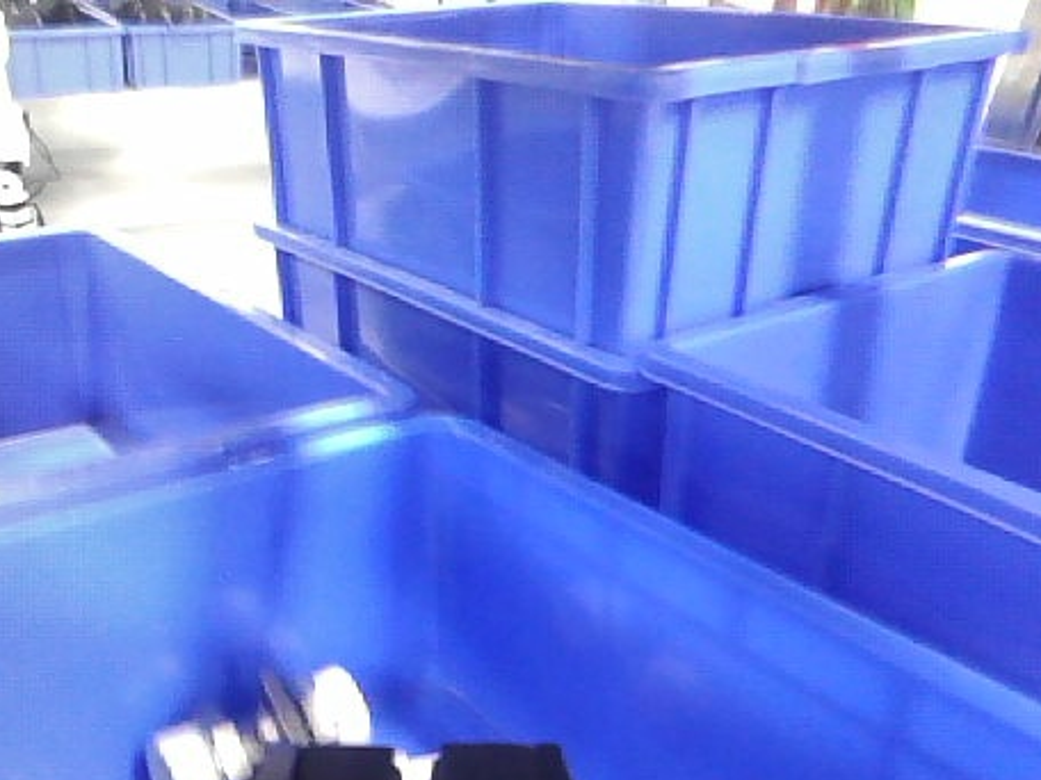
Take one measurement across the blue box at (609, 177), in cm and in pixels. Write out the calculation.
Actual size ≈ 49.5 cm
Edges: (273, 161), (957, 194)
Size in pixels = √((957 - 273)² + (194 - 161)²) = 685 px
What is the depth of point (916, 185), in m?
0.735
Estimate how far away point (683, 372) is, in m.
0.598
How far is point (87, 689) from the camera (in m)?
0.525
